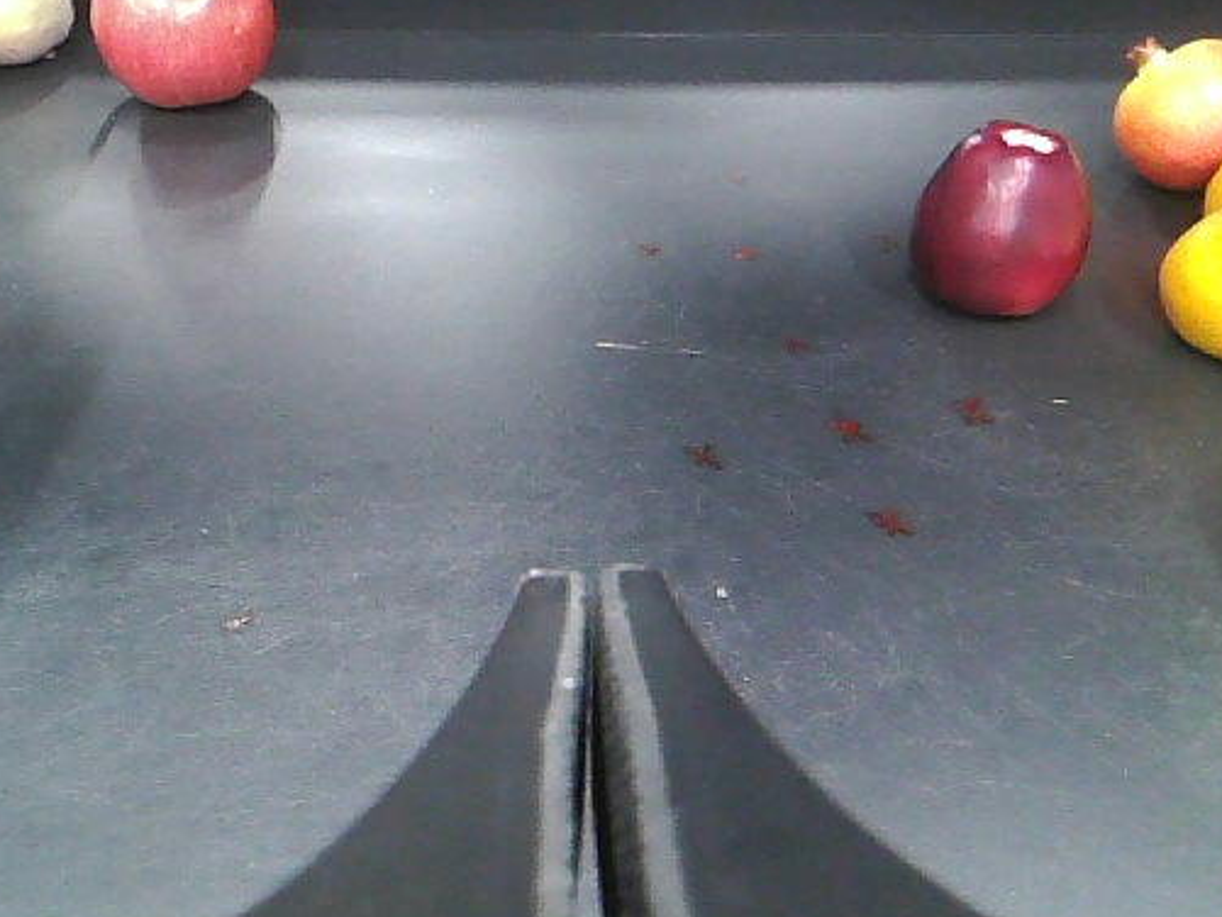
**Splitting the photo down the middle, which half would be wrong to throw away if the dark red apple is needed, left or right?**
Right

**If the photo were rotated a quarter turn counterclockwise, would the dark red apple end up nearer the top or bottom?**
Top

